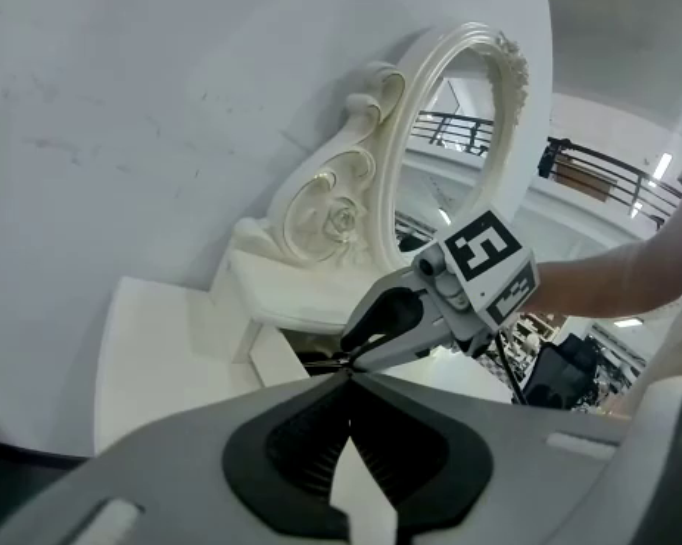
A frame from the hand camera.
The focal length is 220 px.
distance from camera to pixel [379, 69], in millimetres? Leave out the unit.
249

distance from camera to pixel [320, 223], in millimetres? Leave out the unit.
324

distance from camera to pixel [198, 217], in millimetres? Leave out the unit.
272

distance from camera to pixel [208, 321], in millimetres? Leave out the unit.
273

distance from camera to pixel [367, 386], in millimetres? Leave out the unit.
95

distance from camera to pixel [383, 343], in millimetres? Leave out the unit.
209

